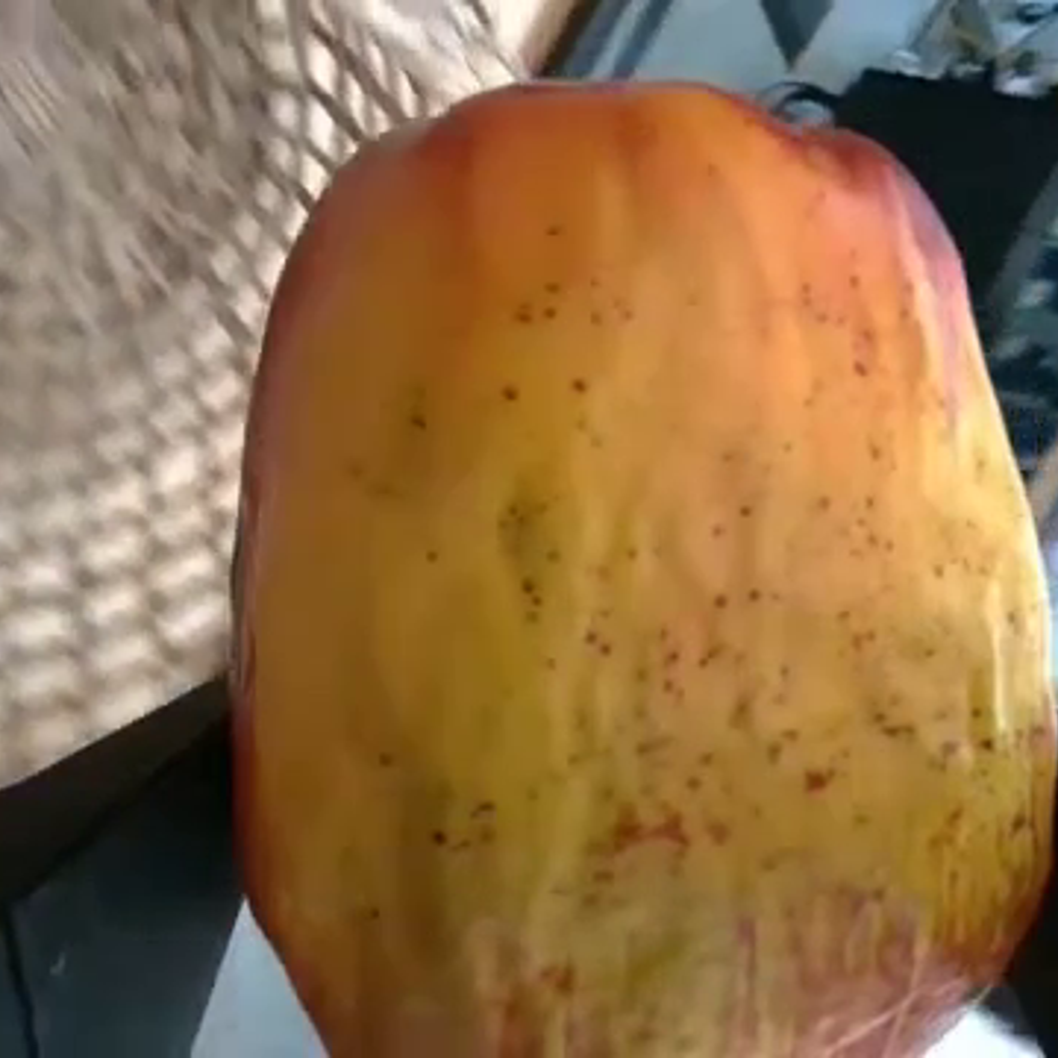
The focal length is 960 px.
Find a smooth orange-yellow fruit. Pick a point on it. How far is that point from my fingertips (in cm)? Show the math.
Where the fingertips would meet: pixel (608, 696), depth: about 10.9 cm
Smooth orange-yellow fruit: pixel (639, 559), depth: about 6.7 cm
Ahead = object depth - fingertip depth = 6.7 - 10.9 = -4.2 cm
Right of the fingertips: about -0.2 cm
Down from the fingertips: about -1.7 cm
Distance = sqrt(ahead^2 + right^2 + down^2) = sqrt((-4.2)^2 + (-0.2)^2 + (-1.7)^2) = 4.5 cm
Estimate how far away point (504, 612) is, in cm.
6.6
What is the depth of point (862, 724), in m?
0.070
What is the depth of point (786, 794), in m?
0.070
